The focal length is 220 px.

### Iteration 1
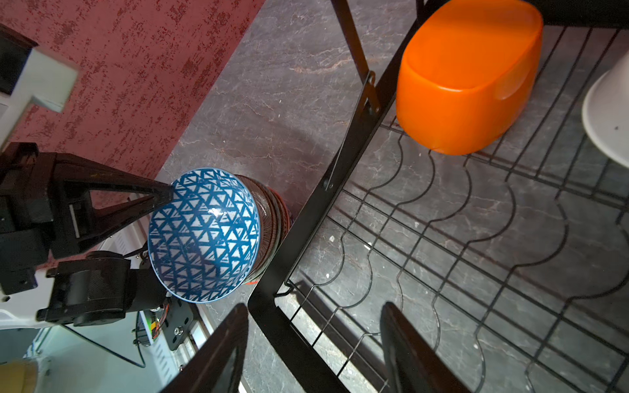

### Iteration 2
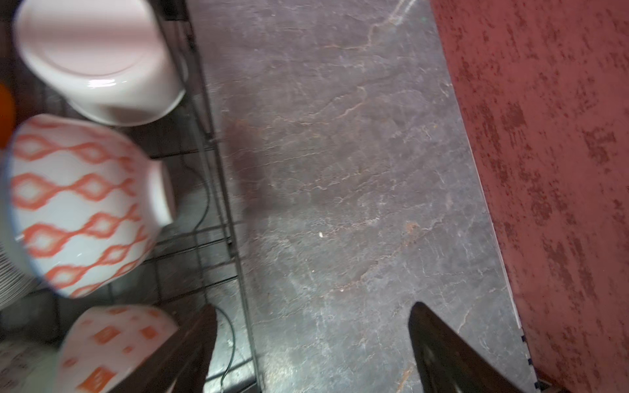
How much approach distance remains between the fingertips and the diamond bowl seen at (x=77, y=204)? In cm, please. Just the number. 4.0
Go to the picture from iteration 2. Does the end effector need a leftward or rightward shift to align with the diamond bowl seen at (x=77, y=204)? left
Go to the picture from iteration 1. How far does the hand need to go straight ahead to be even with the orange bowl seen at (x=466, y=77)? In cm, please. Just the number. 12.6
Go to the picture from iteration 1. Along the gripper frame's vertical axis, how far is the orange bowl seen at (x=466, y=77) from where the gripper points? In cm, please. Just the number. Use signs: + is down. -8.6
